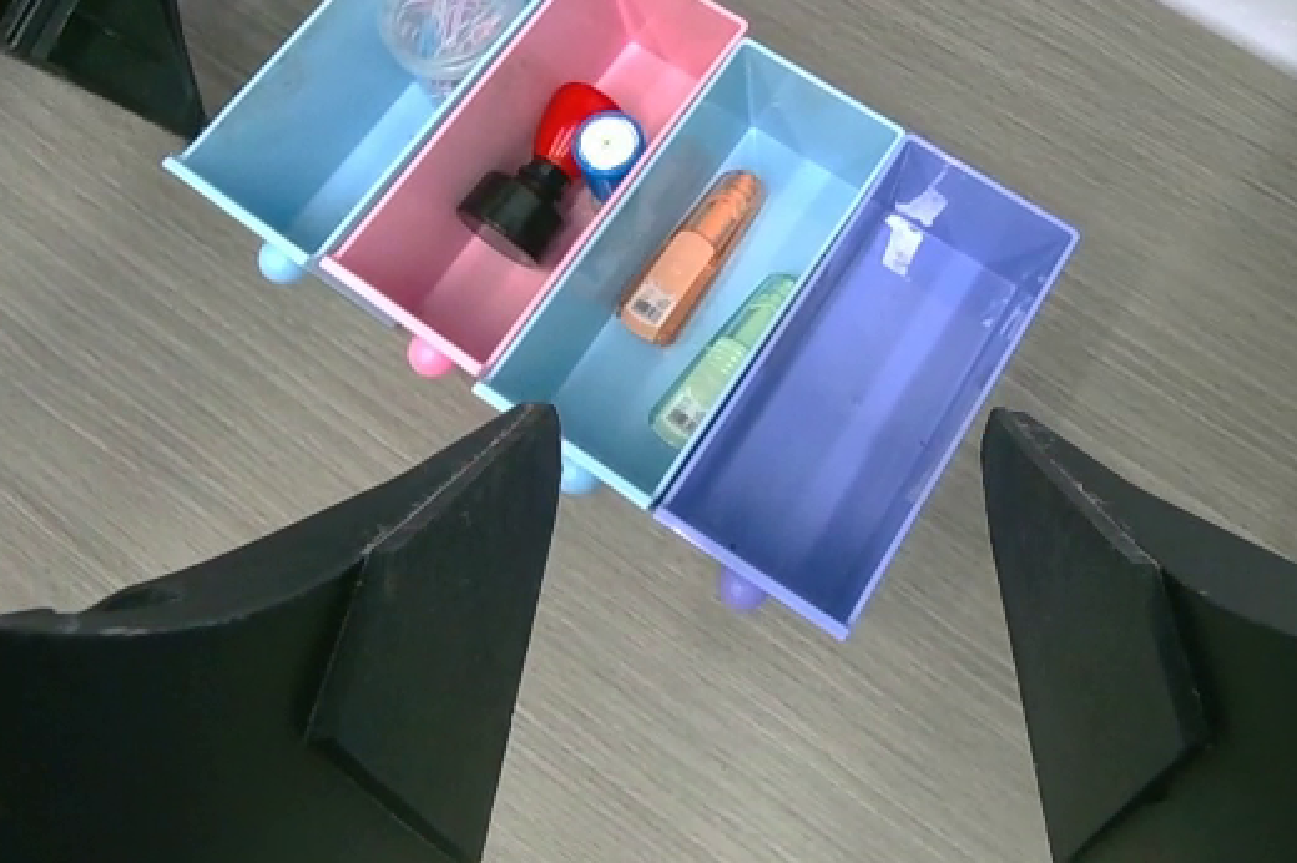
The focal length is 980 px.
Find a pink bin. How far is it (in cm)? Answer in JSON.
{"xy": [622, 28], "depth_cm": 43.4}
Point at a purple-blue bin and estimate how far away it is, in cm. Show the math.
Pixel: (806, 487)
Edge pixels: (735, 601), (986, 178)
Size in the image = √((986 − 735)² + (601 − 178)²) = 492 px
True size ≈ 17.8 cm
Distance = focal length × true size ÷ size in the image = 980 × 17.8 ÷ 492 = 35.5 cm
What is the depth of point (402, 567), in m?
0.090
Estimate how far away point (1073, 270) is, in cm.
42.5
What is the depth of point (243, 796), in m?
0.065
